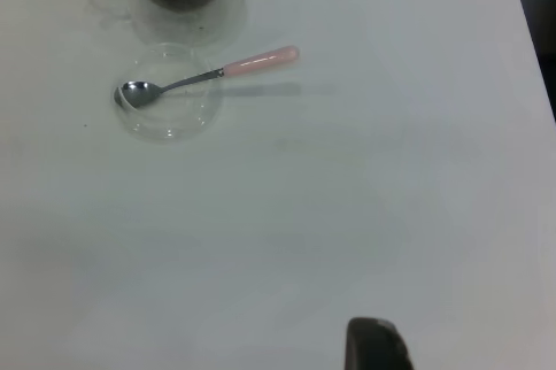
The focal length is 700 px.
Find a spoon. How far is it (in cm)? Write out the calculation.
Pixel: (139, 94)
Endpoints: (114, 99), (296, 58)
Apparent size = √((296 - 114)² + (99 - 58)²) = 187 px
True size ≈ 15.1 cm
Depth = focal length × true size / apparent size = 700 × 15.1 / 187 = 56.5 cm
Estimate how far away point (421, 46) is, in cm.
58.1
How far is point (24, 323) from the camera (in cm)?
47.9
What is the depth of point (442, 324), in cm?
46.8
